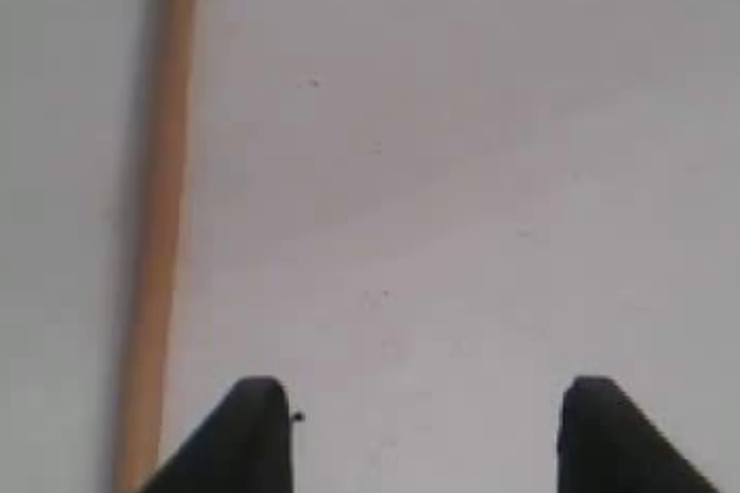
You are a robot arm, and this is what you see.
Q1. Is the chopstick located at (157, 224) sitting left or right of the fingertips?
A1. left

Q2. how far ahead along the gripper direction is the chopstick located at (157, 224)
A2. approx. 58 millimeters

